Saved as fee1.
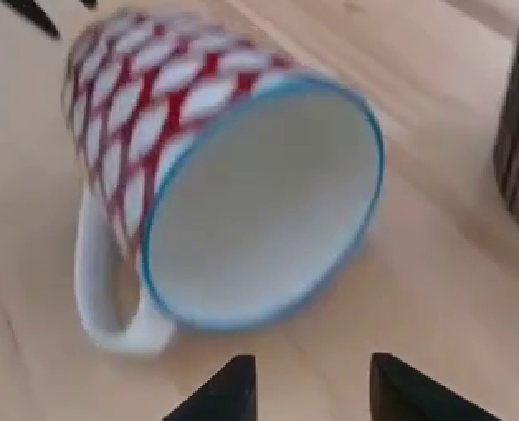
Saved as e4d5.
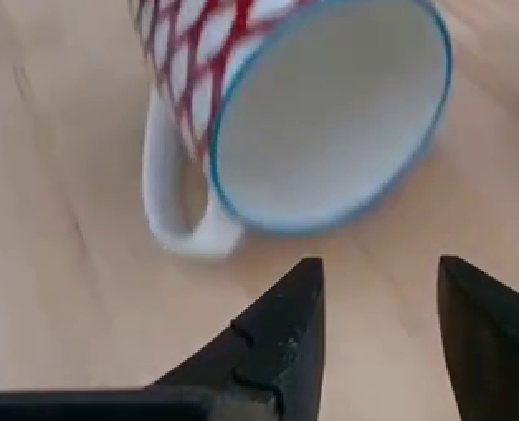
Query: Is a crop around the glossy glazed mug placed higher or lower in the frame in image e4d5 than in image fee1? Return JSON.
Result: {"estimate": "higher"}
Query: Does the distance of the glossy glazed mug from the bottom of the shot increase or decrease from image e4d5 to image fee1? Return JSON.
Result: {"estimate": "decrease"}
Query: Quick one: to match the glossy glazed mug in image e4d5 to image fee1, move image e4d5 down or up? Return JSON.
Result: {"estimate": "down"}
